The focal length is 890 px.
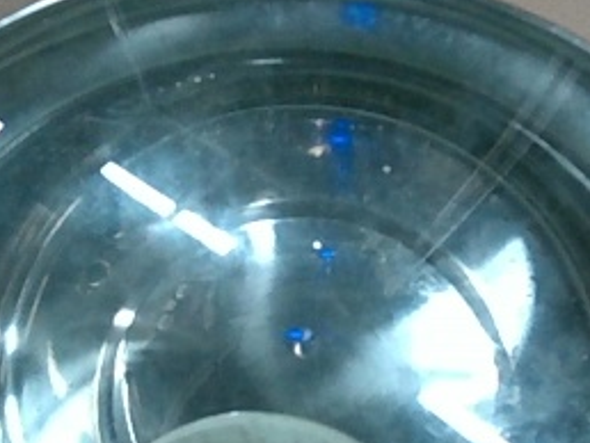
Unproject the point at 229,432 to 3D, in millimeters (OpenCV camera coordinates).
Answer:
(-11, 38, 156)

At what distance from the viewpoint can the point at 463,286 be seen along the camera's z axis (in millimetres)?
270

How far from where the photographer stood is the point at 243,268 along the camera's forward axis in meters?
0.27

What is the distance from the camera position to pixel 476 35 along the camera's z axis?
7.13 inches

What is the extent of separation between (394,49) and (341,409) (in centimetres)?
13.3

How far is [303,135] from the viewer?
0.787ft

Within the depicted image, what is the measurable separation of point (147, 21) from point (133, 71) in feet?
0.04

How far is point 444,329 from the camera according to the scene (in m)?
0.28

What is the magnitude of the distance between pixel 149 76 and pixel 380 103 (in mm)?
52

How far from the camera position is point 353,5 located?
0.18m

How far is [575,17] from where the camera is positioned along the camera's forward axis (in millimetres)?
308

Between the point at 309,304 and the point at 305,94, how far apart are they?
0.09 metres

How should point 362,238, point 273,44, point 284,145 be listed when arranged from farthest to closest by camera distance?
1. point 362,238
2. point 284,145
3. point 273,44

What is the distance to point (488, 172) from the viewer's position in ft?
0.75

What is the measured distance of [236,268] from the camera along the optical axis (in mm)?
272

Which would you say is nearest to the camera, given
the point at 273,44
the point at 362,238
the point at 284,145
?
the point at 273,44

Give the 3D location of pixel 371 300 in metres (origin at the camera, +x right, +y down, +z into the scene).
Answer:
(0.024, 0.025, 0.277)

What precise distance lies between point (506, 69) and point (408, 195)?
0.260 ft

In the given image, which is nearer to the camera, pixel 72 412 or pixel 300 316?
pixel 72 412

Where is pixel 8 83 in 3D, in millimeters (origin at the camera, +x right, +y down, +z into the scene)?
(-58, -28, 189)

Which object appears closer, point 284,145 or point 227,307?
point 284,145

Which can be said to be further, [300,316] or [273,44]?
[300,316]

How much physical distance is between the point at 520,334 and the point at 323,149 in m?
0.08
